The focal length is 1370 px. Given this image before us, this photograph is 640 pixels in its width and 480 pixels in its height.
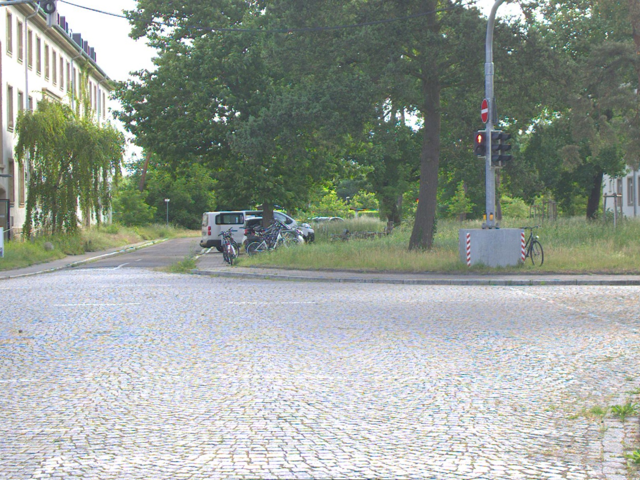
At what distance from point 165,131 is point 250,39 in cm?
490

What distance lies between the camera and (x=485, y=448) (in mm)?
9052

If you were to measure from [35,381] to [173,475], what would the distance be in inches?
191

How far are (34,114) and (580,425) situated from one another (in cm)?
5523

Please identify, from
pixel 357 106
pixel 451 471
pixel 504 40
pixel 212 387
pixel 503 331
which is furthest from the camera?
pixel 357 106

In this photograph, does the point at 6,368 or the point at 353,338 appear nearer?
the point at 6,368

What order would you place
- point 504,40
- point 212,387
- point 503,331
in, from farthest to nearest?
point 504,40 > point 503,331 > point 212,387

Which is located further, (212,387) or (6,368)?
(6,368)

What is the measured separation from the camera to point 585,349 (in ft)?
50.4

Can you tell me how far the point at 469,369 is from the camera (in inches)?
528

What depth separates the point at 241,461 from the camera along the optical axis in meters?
8.47

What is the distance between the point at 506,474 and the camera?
823 cm

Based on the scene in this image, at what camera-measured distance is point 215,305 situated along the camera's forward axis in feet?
74.2

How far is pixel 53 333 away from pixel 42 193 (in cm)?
4669

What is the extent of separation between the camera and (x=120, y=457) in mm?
8483

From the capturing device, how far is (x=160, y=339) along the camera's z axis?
648 inches

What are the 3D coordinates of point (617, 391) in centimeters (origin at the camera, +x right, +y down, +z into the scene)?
(265, 134, 1223)

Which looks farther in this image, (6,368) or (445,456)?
(6,368)

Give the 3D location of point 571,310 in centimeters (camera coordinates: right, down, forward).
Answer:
(391, 109, 2133)

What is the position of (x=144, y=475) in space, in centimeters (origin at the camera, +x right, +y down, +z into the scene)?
(-102, 136, 794)

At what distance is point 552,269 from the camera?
32.6 m

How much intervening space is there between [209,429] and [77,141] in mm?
54340

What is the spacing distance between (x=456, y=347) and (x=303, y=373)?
9.96ft
